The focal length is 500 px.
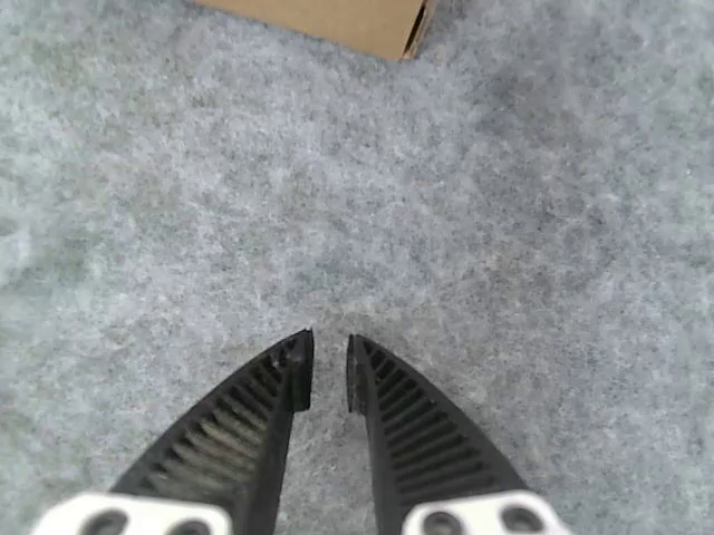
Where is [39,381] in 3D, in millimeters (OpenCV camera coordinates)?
(-85, 29, 130)

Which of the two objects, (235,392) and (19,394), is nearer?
(235,392)

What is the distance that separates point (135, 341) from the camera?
0.438ft

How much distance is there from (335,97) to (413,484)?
0.106 metres

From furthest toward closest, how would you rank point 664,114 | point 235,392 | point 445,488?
point 664,114 > point 235,392 > point 445,488

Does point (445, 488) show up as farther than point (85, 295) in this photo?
No

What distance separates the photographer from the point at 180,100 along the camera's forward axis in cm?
14.1

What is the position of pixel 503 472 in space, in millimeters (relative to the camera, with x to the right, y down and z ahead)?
(23, 35, 86)

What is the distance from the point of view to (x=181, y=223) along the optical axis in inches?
5.41

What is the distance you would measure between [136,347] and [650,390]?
144mm

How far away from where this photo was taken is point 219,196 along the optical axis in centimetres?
13.9

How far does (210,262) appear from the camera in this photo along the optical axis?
0.137 m

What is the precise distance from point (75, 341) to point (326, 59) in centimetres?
10.3

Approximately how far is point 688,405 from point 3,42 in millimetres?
219

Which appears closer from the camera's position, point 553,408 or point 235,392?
point 235,392

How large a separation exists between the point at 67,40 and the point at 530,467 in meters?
0.175

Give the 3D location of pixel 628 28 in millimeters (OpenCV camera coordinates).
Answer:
(80, -73, 154)

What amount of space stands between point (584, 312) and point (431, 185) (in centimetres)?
5.7

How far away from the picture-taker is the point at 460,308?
14.2cm

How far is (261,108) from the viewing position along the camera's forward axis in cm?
14.3

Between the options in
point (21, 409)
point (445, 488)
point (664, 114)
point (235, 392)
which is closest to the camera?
point (445, 488)

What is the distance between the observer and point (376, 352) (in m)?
0.121

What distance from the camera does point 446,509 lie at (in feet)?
0.242
